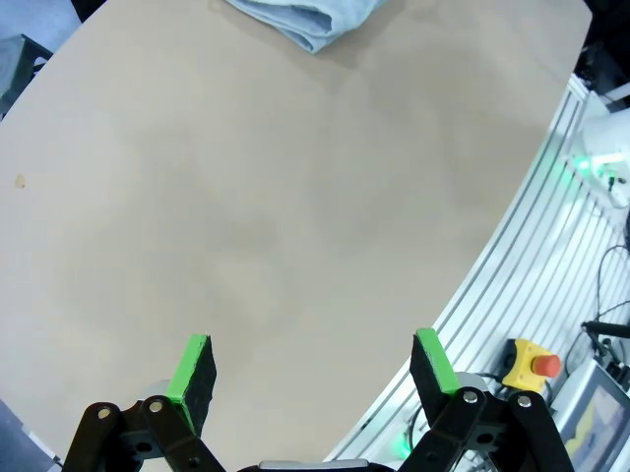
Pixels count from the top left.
**Distance of the spot at pixel (218, 261) from the lens (cm)? Leave out the unit.**
35.7

**distance from camera to the blue towel at (306, 18) (cm)? Leave out the unit.**
37.3

**What distance separates the spot at pixel (620, 205) from the camera (cm)? Leave out the unit.**
56.5

**Can you tell me which is farther away, the spot at pixel (550, 296) or the spot at pixel (150, 455)?**
spot at pixel (550, 296)

**How far off is the spot at pixel (296, 40) from whoever took this picture (cm)? Leave out the unit.**
37.7

**How far is the spot at pixel (136, 129) from where the picture was taken (cm)? Leave out the unit.**
35.1

